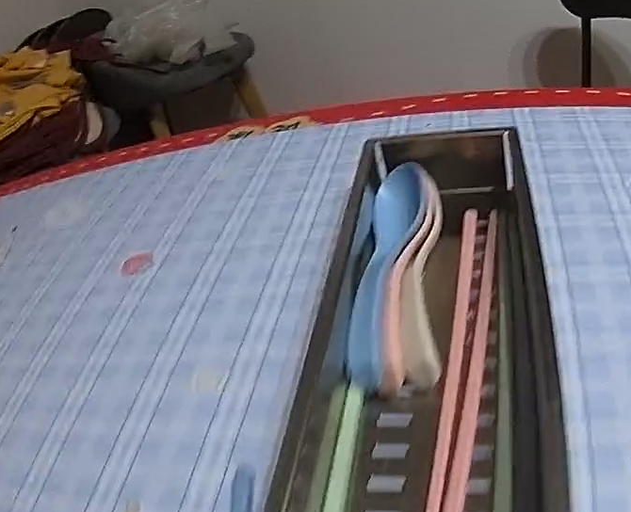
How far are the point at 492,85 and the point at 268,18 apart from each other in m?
0.50

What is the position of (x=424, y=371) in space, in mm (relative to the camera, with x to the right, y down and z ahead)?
(47, 49, 243)

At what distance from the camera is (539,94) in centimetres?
47.8

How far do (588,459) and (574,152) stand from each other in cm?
25.6

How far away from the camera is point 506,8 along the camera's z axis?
42.89 inches

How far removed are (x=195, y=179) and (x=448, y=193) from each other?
223mm

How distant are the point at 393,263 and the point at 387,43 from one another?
40.39 inches

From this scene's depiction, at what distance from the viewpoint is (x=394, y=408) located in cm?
24.4

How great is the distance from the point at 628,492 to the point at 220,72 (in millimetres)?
1028

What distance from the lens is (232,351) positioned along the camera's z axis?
30.0 centimetres

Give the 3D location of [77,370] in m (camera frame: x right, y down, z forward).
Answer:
(-0.144, 0.064, 0.324)

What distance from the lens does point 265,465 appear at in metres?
0.24

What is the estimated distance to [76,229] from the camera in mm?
485

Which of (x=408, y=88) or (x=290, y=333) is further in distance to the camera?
(x=408, y=88)

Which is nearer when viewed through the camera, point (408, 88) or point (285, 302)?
point (285, 302)

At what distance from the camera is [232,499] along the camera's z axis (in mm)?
224

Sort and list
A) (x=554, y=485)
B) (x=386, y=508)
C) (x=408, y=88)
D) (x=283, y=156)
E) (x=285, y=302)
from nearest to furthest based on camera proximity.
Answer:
(x=554, y=485) → (x=386, y=508) → (x=285, y=302) → (x=283, y=156) → (x=408, y=88)

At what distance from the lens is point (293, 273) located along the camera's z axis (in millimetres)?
342

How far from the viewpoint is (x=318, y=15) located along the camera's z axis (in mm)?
1176

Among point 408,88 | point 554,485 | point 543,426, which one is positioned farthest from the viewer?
point 408,88

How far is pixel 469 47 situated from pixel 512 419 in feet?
3.62

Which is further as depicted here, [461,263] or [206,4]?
[206,4]

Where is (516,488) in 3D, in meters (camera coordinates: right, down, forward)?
(0.074, 0.083, 0.191)
